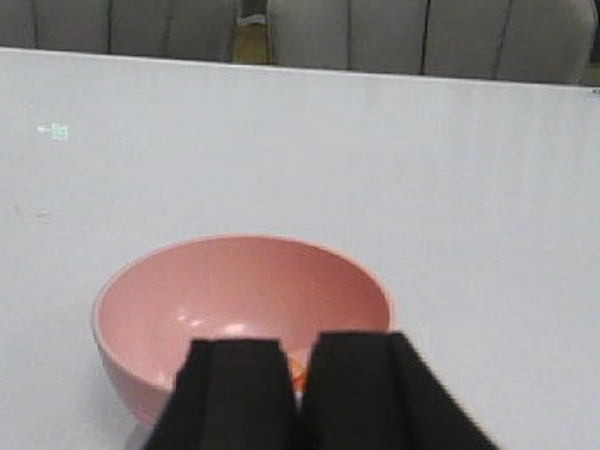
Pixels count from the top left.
### Say the depth of the pink bowl seen at (245, 317). (Unit: centimeters) A rough figure will do.
approx. 45 cm

### Say the depth of the spot at pixel (4, 267). (Unit: centimeters) A rough figure will do.
approx. 52 cm

### Say the depth of the spot at pixel (585, 178). (Unit: centimeters) A rough figure will do.
approx. 67 cm

### Say the depth of the spot at pixel (542, 346). (Unit: centimeters) A rough figure will do.
approx. 47 cm

### Say the depth of the spot at pixel (45, 339). (Unit: centimeters) A rough figure will do.
approx. 45 cm

### Say the depth of the spot at pixel (130, 228). (Unit: centimeters) A rough figure will do.
approx. 57 cm

